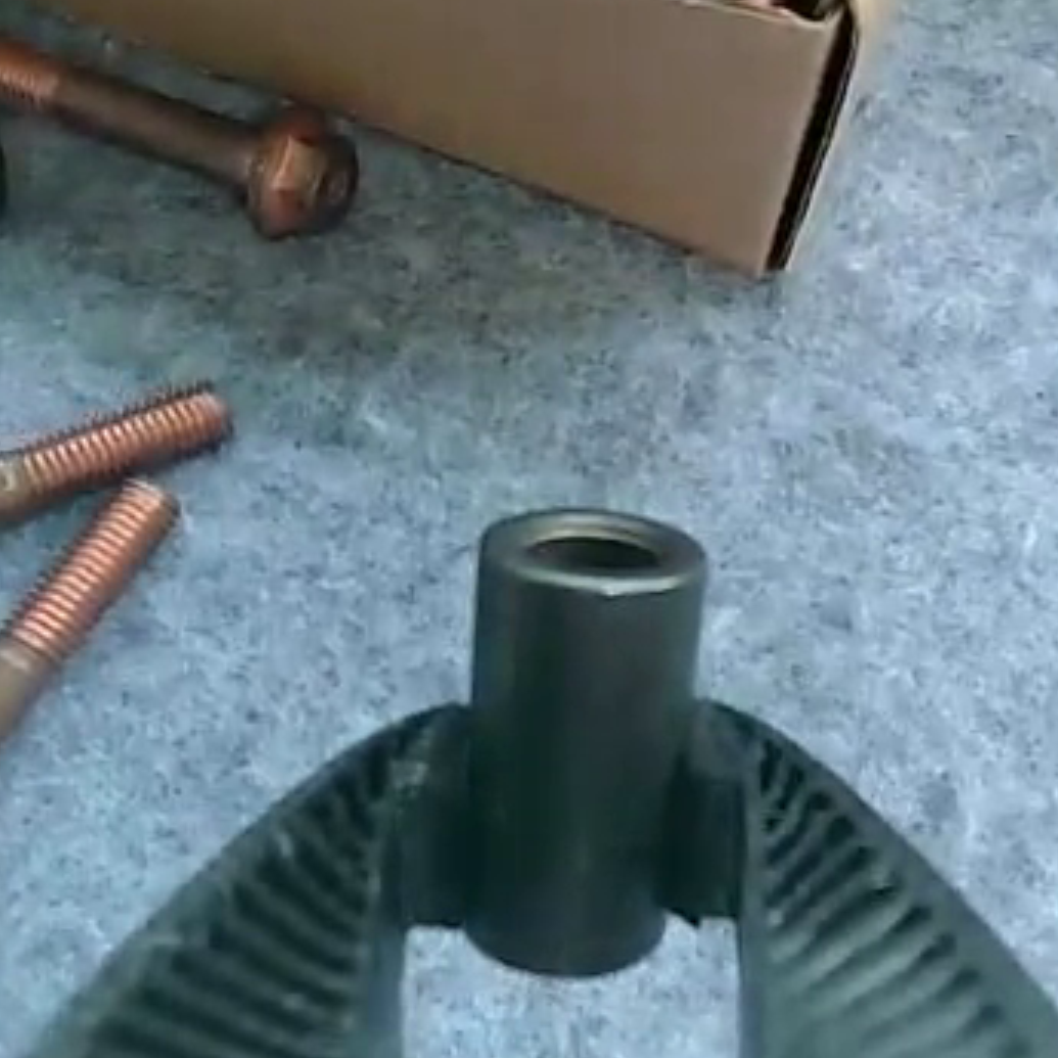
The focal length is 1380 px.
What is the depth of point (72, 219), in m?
0.222
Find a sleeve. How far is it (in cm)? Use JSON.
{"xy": [584, 709], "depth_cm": 11.1}
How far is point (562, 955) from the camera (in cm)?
11.7
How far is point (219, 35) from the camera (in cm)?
21.2
